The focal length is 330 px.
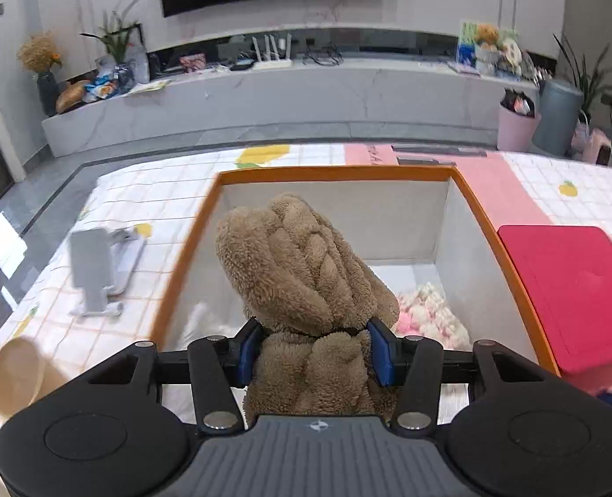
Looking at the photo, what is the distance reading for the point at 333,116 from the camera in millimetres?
1611

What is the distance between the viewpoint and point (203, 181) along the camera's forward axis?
1.629 ft

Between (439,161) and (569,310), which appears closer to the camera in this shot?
(569,310)

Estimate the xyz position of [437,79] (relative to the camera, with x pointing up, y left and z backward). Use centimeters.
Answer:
(85.0, -65.0, -142.1)

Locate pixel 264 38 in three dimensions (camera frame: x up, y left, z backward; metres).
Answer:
(1.135, 0.237, -1.530)

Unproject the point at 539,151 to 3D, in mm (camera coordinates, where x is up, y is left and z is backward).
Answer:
(518, -1241, -1398)

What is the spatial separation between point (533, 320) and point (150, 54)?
215.1 cm

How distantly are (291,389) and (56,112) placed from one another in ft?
7.895

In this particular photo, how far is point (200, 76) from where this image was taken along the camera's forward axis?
1529 millimetres

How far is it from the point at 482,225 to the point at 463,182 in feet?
0.164

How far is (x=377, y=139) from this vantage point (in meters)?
1.489

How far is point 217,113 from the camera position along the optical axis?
161.8cm

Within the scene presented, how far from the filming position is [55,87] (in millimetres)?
1529

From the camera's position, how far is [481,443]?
0.163 feet

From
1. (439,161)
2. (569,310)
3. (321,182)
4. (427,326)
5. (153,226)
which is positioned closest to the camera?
(569,310)

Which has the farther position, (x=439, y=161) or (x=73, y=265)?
(x=439, y=161)

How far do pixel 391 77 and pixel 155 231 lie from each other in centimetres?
145.1

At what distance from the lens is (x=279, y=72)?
1464 millimetres

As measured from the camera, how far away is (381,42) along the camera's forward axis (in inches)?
60.74

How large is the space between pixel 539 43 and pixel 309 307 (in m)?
2.280

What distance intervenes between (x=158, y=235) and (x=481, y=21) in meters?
1.974

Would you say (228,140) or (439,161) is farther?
(228,140)

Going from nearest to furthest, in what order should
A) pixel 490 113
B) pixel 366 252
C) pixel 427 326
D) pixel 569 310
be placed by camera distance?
1. pixel 569 310
2. pixel 427 326
3. pixel 366 252
4. pixel 490 113
